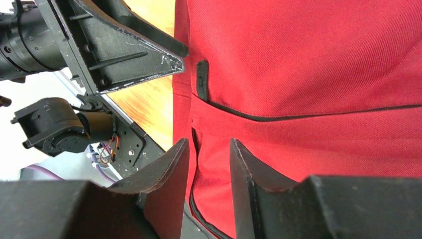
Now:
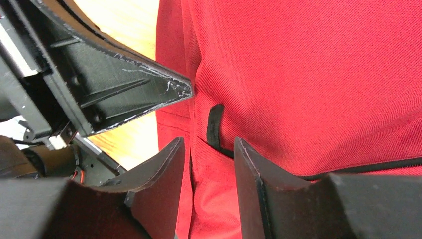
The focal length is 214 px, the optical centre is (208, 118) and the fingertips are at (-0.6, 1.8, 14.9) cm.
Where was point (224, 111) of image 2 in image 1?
[209, 67]
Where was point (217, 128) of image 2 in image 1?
[205, 83]
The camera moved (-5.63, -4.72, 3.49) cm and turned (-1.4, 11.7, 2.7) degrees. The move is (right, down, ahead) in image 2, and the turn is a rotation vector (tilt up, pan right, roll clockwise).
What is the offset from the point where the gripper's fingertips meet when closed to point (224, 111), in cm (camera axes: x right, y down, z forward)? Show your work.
Match in image 1: (209, 67)
Lens distortion: small
Corrected for the turn = (209, 67) rotated by (1.4, -11.7, -2.7) degrees = (162, 61)
Parallax in x = 162 - 224 = -62 px
Pixels from centre = 162 - 208 = -46 px
Depth = (focal length * move right - pixels from centre * move ahead) / parallax = (214 * (-5.63) - (-46) * 3.49) / (-62) = (-1204.82 - (-160.54)) / (-62) = -1044.28 / (-62) = 16.8 cm
Right of the camera = (x - centre x) * depth / focal length = (224 - 208) * 16.8 / 214 = 1.3 cm
Down from the camera = (y - centre y) * depth / focal length = (111 - 118) * 16.8 / 214 = -0.5 cm
Offset = (right, down, depth) - fingertips = (1.3, -0.5, 16.8) - (-0.6, 1.8, 14.9) = (1.9, -2.3, 1.9) cm
Would the fingertips close on that exact spot? no
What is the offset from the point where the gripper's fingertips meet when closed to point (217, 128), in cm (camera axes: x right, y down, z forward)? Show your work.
Match in image 1: (205, 83)
Lens distortion: small
Corrected for the turn = (205, 83) rotated by (1.4, -11.7, -2.7) degrees = (159, 78)
Parallax in x = 159 - 217 = -58 px
Pixels from centre = 159 - 208 = -49 px
Depth = (focal length * move right - pixels from centre * move ahead) / parallax = (214 * (-5.63) - (-49) * 3.49) / (-58) = (-1204.82 - (-171.01)) / (-58) = -1033.81 / (-58) = 17.8 cm
Right of the camera = (x - centre x) * depth / focal length = (217 - 208) * 17.8 / 214 = 0.7 cm
Down from the camera = (y - centre y) * depth / focal length = (128 - 118) * 17.8 / 214 = 0.8 cm
Offset = (right, down, depth) - fingertips = (0.7, 0.8, 17.8) - (-0.6, 1.8, 14.9) = (1.3, -1.0, 2.9) cm
Would the fingertips close on that exact spot? no
